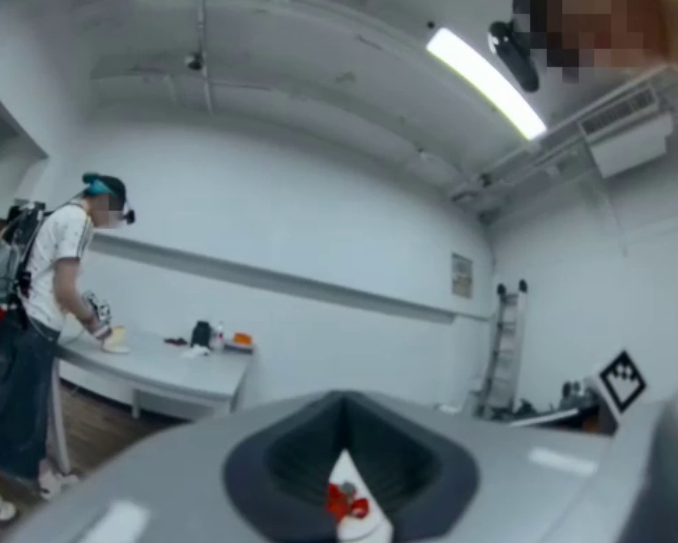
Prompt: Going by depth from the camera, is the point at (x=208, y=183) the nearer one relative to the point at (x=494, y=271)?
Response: yes

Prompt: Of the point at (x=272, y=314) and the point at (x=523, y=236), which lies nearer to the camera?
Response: The closer one is the point at (x=272, y=314).

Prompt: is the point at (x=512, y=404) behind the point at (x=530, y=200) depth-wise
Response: no

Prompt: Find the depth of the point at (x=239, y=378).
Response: Close to 0.90 m.

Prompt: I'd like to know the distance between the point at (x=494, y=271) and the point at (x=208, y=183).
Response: That's roughly 3.73 m.

